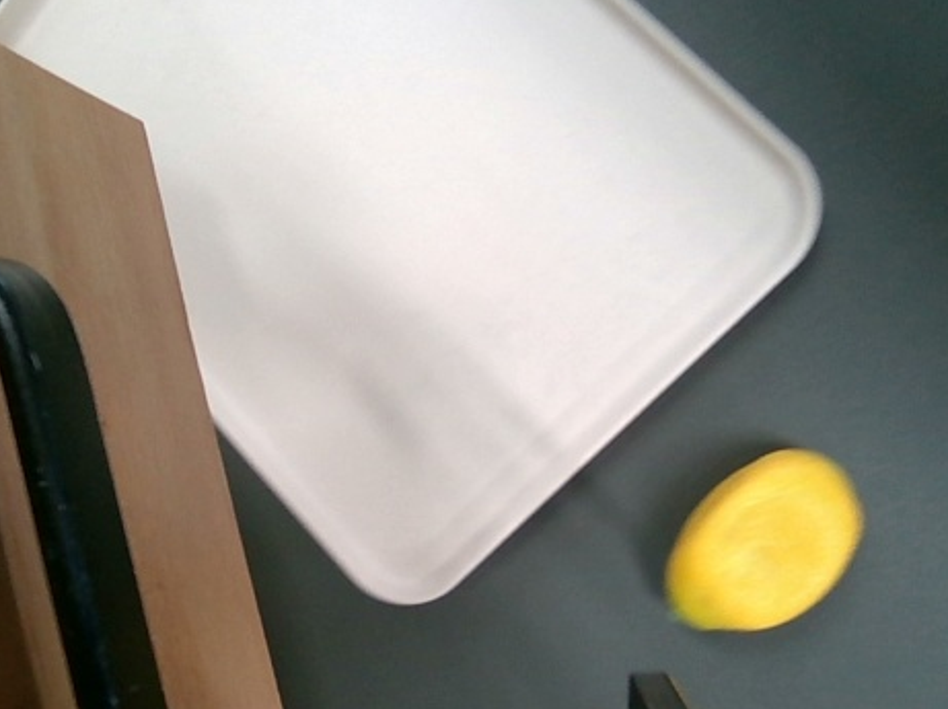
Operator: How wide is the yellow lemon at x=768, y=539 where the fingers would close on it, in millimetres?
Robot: Roughly 55mm
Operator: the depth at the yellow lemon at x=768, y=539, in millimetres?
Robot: Roughly 295mm
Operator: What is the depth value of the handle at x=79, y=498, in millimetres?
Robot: Roughly 115mm
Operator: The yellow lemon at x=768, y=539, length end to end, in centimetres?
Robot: Roughly 8.4cm
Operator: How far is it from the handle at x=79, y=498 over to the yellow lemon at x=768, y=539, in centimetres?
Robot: Roughly 25.4cm
